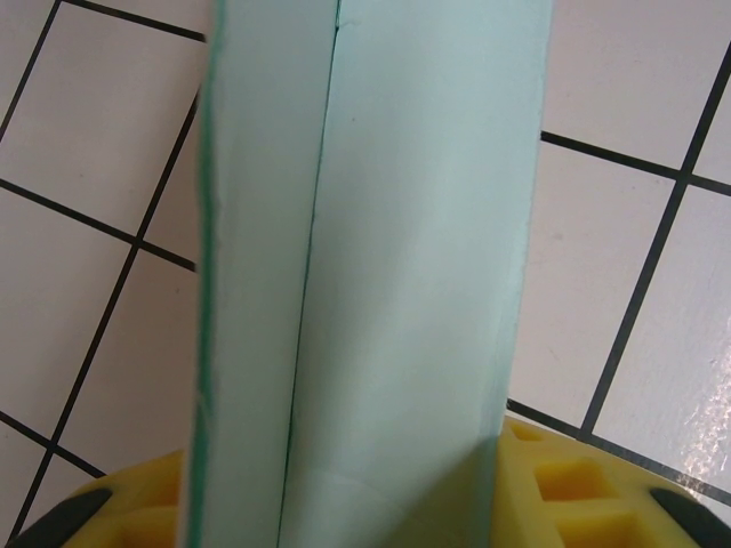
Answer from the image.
the box located at (377, 275) camera distance (cm): 7
straight-line distance the box located at (377, 275) to the spot at pixel (328, 407) (cm): 2
shallower of the spot at pixel (408, 202) and the spot at pixel (601, 271): spot at pixel (408, 202)
the spot at pixel (386, 510) depth estimate (cm): 7
the spot at pixel (146, 145) to the spot at pixel (195, 121) straight line (cm): 3
distant one of the spot at pixel (146, 145), the spot at pixel (348, 80): spot at pixel (146, 145)
the spot at pixel (328, 407) depth estimate (cm): 7
the spot at pixel (348, 80) → the spot at pixel (601, 271) length (cm): 13
